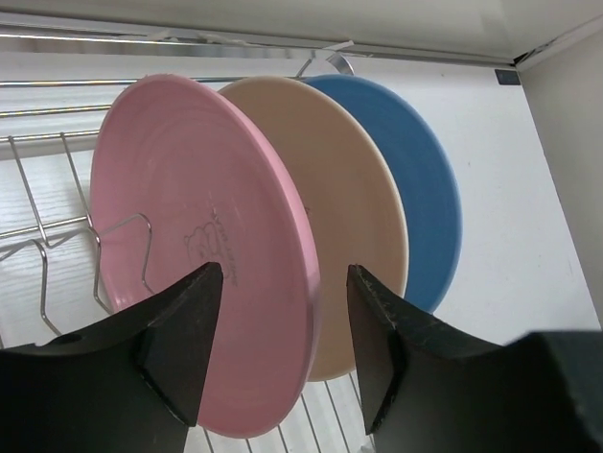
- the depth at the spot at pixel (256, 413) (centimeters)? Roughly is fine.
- 19 centimeters.
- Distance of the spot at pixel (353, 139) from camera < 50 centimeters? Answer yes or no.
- Yes.
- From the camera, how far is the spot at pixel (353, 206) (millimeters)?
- 206 millimeters.
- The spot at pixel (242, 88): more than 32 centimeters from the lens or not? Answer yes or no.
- No.
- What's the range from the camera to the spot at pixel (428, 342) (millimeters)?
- 72 millimeters.
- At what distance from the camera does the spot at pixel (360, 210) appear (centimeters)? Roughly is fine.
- 20 centimeters.
